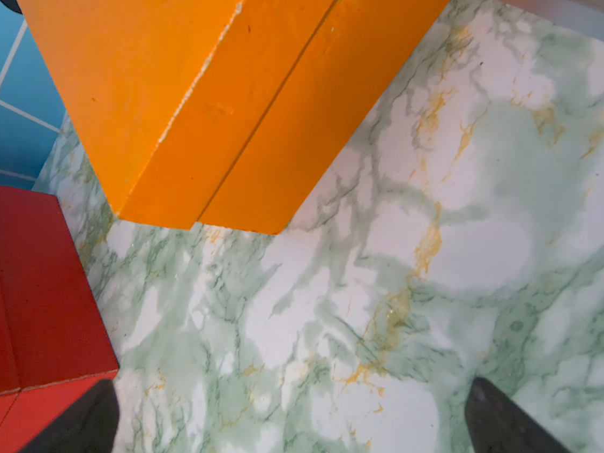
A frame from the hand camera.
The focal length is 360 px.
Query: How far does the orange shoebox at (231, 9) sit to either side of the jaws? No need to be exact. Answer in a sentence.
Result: Centering the tool tip on the orange shoebox at (231, 9) calls for a sideways translation of 2 cm to the left.
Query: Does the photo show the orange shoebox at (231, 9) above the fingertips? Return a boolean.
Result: True.
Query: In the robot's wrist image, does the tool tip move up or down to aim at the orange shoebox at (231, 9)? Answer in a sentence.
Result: In the wrist camera image, pointing straight at the orange shoebox at (231, 9) requires the gripper to move up.
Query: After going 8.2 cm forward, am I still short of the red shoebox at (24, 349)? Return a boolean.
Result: true
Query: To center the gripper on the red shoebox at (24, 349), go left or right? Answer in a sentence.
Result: Relative to the end effector, the red shoebox at (24, 349) falls on the left.
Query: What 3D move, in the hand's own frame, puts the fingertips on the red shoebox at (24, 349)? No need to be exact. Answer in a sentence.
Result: In the tool frame, the offset from the fingertips to the red shoebox at (24, 349) is 20 cm to the left, 13 cm down and 13 cm forward.
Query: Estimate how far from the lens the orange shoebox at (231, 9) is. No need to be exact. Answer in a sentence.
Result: The orange shoebox at (231, 9) has a depth from the camera of 14 cm.
